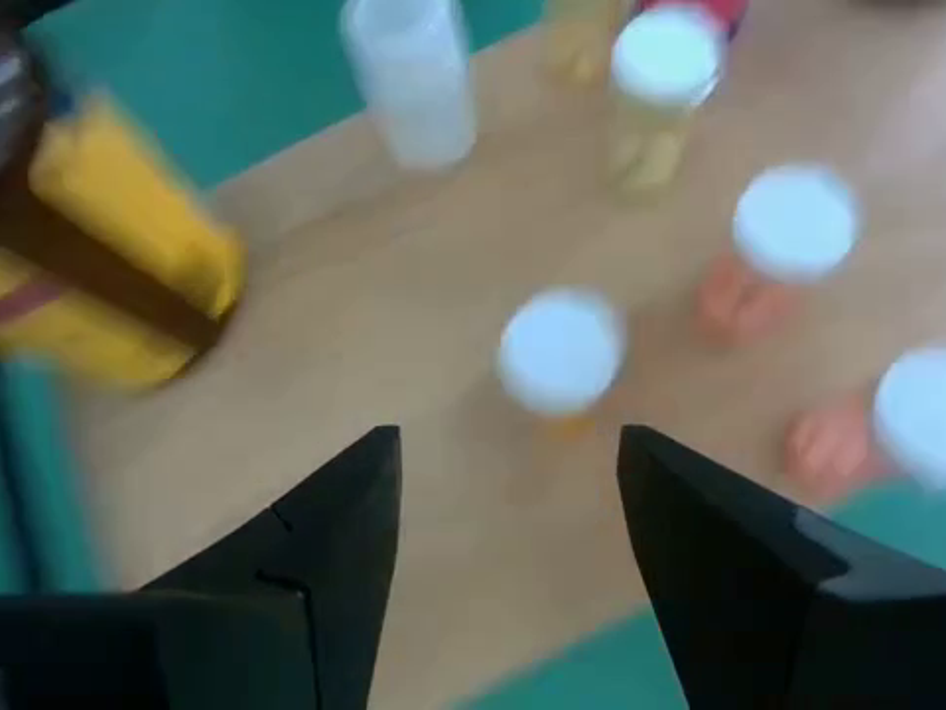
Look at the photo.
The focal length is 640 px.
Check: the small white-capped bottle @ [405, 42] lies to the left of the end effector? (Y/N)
Y.

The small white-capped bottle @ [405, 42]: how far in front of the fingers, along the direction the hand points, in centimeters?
10.1 centimeters in the pointing direction.

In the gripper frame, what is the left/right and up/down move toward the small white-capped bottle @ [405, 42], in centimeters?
The gripper should go 2.7 centimeters left and 7.4 centimeters up.

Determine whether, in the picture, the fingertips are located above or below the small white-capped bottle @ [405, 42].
In the picture, the fingertips are below the small white-capped bottle @ [405, 42].

